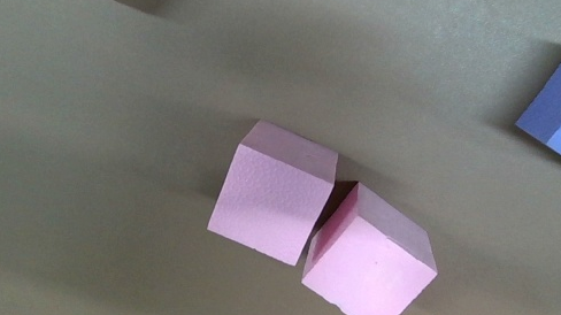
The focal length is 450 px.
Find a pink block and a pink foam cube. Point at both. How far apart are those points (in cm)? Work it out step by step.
Pink block: pixel (371, 264), depth ≈ 26.8 cm
Pink foam cube: pixel (279, 182), depth ≈ 25.6 cm
Gap in the image plane ≈ 7.4 cm
Depth gap = 26.8 - 25.6 = 1.2 cm
Distance = √(gap in the image plane² + depth gap²) = √(7.4² + 1.2²) = 7.5 cm
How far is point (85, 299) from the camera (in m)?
0.378
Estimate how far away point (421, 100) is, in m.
0.294
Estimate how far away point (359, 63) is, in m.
0.293
